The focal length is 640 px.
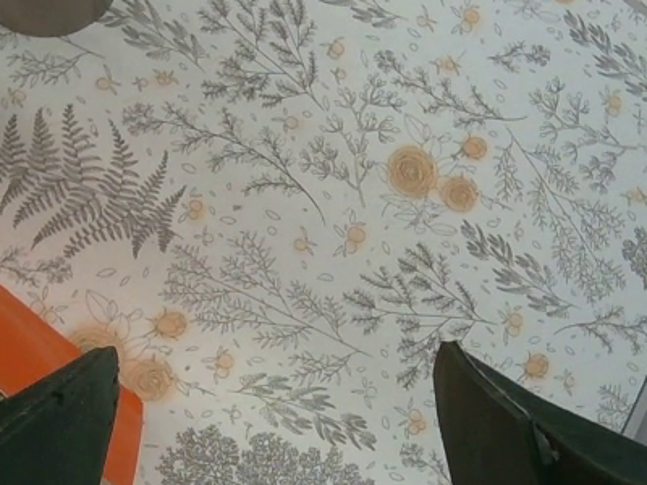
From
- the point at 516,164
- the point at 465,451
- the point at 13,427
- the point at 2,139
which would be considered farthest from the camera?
the point at 516,164

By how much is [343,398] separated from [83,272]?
199 mm

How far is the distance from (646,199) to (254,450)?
370 mm

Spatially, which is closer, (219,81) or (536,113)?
(219,81)

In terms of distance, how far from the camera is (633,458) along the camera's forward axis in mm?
84

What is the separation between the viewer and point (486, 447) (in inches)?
4.47

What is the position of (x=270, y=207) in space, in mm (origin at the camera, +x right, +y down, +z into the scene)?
(-38, -24, 453)

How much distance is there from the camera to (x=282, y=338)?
0.441m

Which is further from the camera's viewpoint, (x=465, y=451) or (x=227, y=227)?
(x=227, y=227)

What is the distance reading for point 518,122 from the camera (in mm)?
513

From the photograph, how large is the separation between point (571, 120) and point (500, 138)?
66mm

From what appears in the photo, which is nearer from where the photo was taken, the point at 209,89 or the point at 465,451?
the point at 465,451

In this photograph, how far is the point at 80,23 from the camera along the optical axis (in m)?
0.433

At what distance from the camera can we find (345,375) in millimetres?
447

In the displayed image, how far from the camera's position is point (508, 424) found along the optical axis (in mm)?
103

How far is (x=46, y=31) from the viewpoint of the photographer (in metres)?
0.425

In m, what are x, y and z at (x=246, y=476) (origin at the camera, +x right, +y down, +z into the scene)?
(-0.052, 0.159, 0.420)

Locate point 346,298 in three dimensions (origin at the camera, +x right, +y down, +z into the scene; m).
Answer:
(0.016, 0.040, 0.457)

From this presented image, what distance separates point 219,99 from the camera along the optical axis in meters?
0.456

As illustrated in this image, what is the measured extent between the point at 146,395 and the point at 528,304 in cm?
28.9

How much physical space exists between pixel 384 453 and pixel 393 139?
22.9cm

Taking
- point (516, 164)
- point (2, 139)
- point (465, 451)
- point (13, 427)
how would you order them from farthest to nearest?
point (516, 164), point (2, 139), point (465, 451), point (13, 427)

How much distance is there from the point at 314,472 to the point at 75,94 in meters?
0.309
